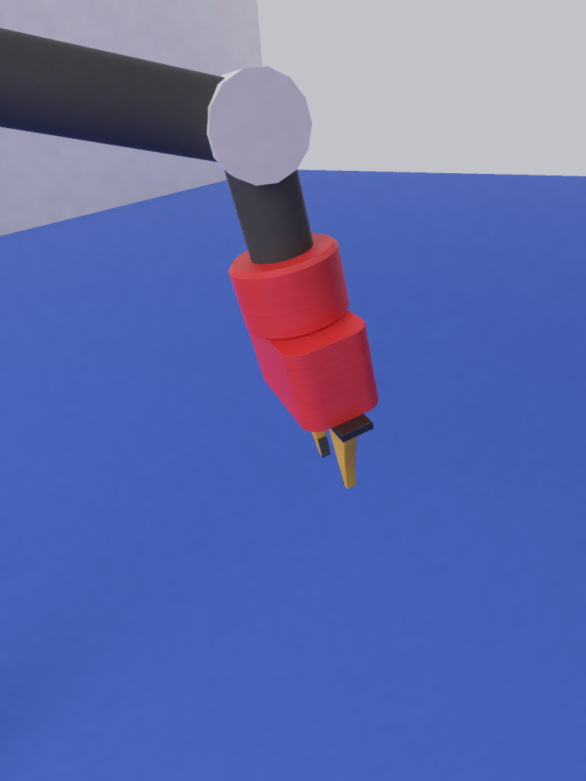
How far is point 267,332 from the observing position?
299 mm

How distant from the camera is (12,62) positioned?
0.691 ft

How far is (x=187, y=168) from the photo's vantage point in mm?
3878

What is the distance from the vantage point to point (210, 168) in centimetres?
406.3

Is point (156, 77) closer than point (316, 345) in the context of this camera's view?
Yes

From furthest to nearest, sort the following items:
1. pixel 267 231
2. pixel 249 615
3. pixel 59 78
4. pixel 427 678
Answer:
pixel 249 615, pixel 427 678, pixel 267 231, pixel 59 78

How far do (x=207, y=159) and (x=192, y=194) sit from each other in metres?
3.80

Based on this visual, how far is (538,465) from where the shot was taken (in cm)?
88.9

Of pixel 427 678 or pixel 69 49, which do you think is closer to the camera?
pixel 69 49

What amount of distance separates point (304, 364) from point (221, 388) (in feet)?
3.07

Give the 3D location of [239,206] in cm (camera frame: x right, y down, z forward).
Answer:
(-3.0, -10.4, 27.7)

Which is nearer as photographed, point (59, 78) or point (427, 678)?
point (59, 78)

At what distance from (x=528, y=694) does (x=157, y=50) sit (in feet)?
13.52

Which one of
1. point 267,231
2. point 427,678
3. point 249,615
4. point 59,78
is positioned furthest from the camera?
point 249,615

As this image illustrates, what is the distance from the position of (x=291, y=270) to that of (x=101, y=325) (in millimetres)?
1477

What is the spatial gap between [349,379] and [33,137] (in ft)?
11.18

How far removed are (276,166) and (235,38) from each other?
4.59 m

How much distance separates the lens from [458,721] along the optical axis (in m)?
0.54

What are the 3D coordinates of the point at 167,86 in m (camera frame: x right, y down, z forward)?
(-0.059, -0.144, 0.232)

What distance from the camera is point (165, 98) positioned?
0.763ft

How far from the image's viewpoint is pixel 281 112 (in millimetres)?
242

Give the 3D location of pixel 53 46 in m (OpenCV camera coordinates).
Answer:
(-0.107, -0.153, 0.218)

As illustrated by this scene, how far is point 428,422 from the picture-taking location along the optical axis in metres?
1.02
